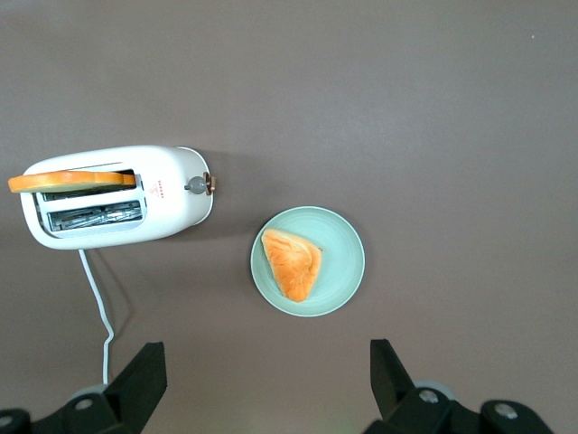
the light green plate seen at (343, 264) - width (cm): 20.1
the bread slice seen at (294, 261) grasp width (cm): 10.2
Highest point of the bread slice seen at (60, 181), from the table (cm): 23.0
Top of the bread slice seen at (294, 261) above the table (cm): 4.7
